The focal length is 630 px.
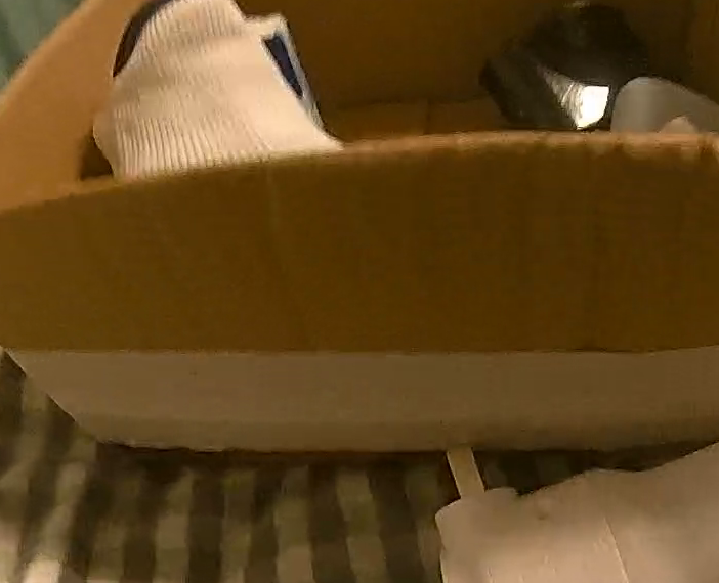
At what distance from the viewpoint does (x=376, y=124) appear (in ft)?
0.898

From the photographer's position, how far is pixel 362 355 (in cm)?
12.1

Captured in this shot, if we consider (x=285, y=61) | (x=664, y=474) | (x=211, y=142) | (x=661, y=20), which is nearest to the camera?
(x=664, y=474)

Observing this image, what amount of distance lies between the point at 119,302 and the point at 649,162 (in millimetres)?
95

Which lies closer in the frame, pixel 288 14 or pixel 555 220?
pixel 555 220

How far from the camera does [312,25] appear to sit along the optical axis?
25.9cm

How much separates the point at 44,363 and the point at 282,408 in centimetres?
5.9

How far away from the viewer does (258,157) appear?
9.1cm

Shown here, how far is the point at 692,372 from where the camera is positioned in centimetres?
11.4

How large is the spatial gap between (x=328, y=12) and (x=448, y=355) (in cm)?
19.3

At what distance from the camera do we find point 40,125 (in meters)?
0.157

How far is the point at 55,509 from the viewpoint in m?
0.158

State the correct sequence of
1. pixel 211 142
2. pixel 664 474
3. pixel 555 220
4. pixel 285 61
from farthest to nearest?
pixel 285 61, pixel 211 142, pixel 664 474, pixel 555 220

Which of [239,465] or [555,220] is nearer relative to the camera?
[555,220]

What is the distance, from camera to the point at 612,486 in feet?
0.376

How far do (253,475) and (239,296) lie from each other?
8.3cm

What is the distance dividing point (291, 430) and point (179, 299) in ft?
0.161

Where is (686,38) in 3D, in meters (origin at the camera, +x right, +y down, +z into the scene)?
(0.134, -0.116, 0.230)

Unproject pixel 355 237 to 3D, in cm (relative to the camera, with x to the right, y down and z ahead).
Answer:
(-0.1, -0.8, 9.9)

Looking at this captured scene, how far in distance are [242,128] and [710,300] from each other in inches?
4.56

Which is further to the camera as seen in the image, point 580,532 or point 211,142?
point 211,142

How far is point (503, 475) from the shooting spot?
14.3 centimetres

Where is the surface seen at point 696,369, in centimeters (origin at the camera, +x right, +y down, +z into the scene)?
(6.7, 1.3, 11.3)
